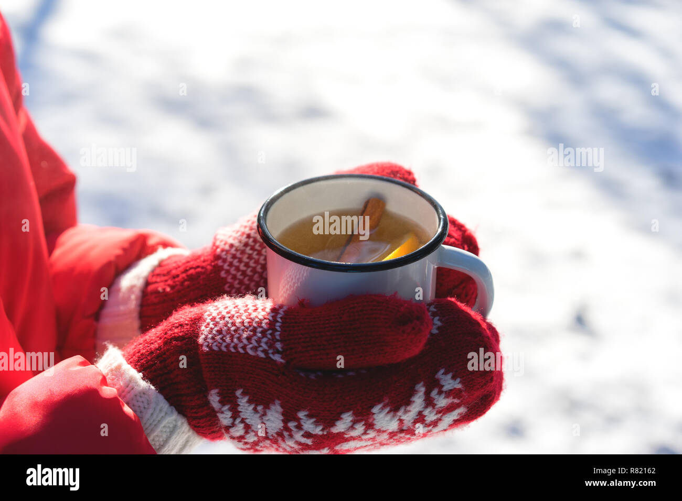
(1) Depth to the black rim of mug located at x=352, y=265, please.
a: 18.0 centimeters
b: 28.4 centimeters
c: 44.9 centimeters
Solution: c
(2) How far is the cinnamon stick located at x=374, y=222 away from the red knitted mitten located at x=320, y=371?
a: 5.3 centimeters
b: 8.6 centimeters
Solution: b
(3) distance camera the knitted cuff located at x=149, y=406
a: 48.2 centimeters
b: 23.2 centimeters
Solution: a
